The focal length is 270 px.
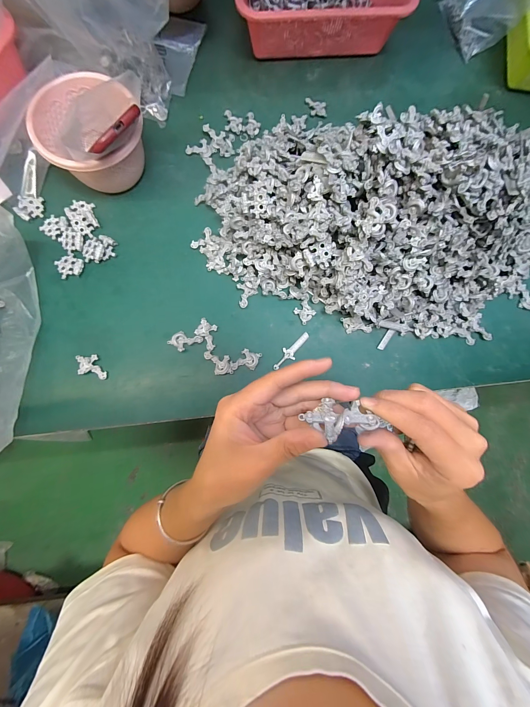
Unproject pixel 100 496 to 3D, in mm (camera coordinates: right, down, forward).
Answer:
(-640, 557, 1038)

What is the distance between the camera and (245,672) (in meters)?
0.161

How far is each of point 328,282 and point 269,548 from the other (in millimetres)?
323

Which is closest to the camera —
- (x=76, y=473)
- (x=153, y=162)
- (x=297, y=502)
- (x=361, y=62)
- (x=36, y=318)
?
(x=297, y=502)

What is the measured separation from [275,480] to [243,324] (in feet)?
0.757

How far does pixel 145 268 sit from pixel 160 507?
35.1 cm

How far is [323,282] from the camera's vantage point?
0.388m

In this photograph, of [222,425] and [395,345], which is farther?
[395,345]

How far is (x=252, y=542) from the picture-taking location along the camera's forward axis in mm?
224

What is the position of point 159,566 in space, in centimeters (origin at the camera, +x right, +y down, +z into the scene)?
(-10.9, 22.1, 27.6)

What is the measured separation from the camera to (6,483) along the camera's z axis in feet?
3.241

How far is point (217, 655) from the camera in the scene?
0.546ft

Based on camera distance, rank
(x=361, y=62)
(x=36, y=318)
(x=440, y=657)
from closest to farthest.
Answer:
(x=440, y=657), (x=36, y=318), (x=361, y=62)

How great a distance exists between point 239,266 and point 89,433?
100.4 cm

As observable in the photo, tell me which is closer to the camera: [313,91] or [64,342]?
[64,342]

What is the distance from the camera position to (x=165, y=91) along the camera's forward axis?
18.48 inches

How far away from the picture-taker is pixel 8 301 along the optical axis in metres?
0.399

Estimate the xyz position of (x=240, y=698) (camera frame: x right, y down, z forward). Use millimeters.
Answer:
(-14, 197, 152)

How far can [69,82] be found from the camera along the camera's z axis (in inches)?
15.02

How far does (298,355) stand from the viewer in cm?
41.9

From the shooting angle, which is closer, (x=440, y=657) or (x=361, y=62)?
(x=440, y=657)

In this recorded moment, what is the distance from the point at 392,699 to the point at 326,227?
415 millimetres

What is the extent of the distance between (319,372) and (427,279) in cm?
32.1
